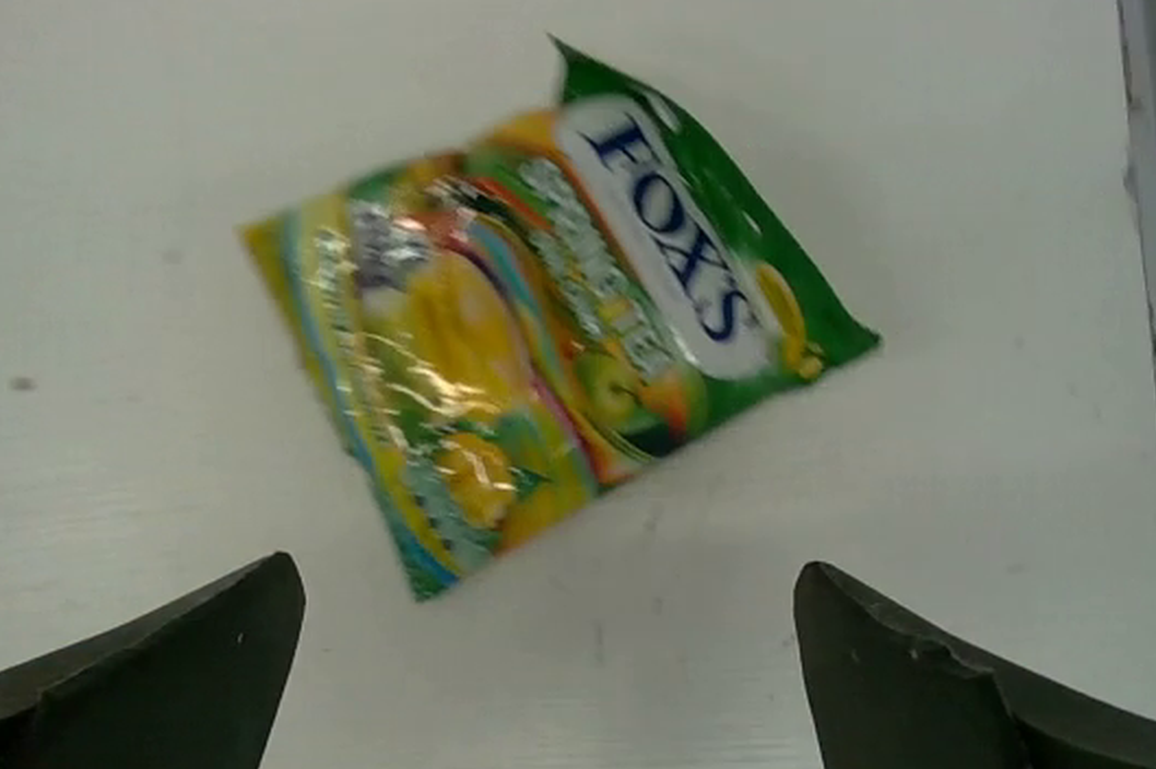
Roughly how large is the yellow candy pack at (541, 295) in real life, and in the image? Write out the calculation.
Real size ≈ 14.7 cm
Endpoints: (331, 414), (746, 180)
Size in the image = sqrt((746 - 331)^2 + (414 - 180)^2) = 476 px
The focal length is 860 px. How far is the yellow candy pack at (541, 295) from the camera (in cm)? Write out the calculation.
Depth = focal length * real size / size in the image = 860 * 14.7 / 476 = 26.6 cm
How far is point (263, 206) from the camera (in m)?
0.30
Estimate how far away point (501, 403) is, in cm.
26.6
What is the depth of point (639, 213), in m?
0.25
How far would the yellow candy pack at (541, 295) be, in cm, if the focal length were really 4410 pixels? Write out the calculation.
Depth = focal length * real size / size in the image = 4410 * 14.7 / 476 = 136.2 cm
